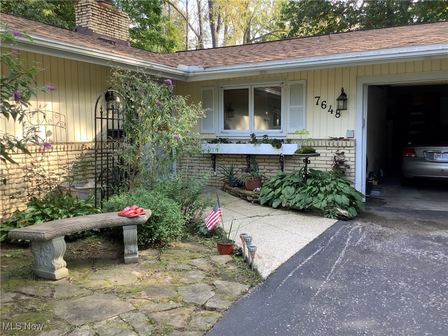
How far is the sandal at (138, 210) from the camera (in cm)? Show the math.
Endpoints: (129, 214), (145, 210)
True size ≈ 17.1 cm
Size in pixels = sqrt((145 - 129)^2 + (214 - 210)^2) = 16 px
Focal length ≈ 400 px
Depth = focal length * true size / size in pixels = 400 * 17.1 / 16 = 427.5 cm
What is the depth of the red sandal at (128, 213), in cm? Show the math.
Endpoints: (117, 213), (139, 213)
True size ≈ 23.3 cm
Size in pixels = 139 - 117 = 22 px
Depth = focal length * true size / size in pixels = 400 * 23.3 / 22 = 423.6 cm
